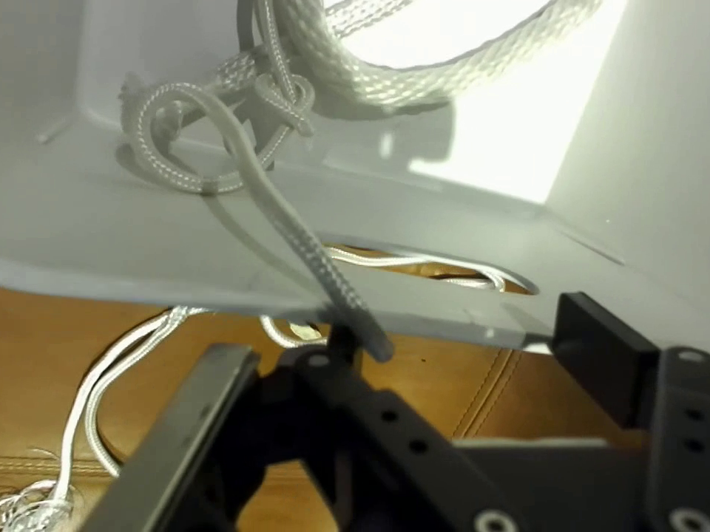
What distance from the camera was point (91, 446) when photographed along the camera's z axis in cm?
33.7

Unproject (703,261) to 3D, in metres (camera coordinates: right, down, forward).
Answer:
(0.158, -0.002, 0.241)

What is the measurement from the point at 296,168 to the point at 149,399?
0.170 meters

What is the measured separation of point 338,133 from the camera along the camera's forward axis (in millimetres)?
286

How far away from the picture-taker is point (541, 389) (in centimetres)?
34.8

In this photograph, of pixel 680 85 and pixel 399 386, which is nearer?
pixel 680 85

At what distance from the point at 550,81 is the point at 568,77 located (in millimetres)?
12

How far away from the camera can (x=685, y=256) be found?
0.820 ft

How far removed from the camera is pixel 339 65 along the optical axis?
260 millimetres

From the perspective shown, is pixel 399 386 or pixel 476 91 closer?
pixel 476 91

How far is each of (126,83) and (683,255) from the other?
0.889 feet

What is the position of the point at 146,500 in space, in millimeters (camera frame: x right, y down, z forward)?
(-30, 34, 79)

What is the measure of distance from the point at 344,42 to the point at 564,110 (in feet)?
0.472

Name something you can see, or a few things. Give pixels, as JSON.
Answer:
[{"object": "thick white rope", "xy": [406, 84]}, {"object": "white box", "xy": [117, 258]}, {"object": "thin white cord", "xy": [288, 221]}]

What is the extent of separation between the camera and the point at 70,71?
0.767 ft

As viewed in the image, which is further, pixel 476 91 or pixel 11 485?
pixel 11 485

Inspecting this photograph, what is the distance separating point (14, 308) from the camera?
0.953 ft

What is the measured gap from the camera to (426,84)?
28.2 centimetres
